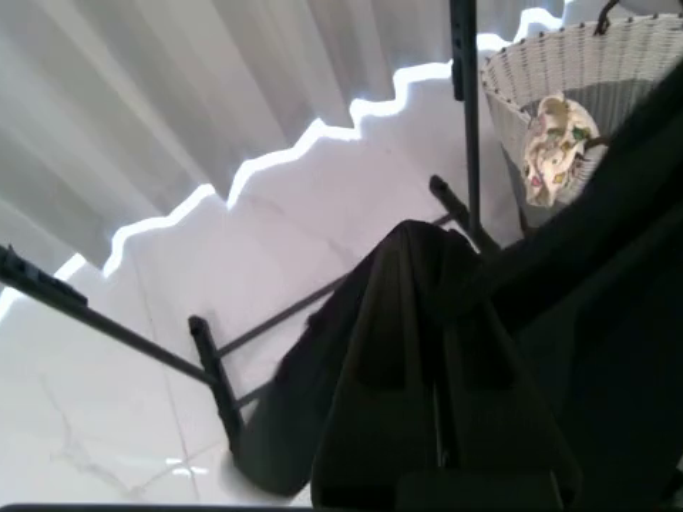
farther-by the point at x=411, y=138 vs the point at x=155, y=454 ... 0.29 metres
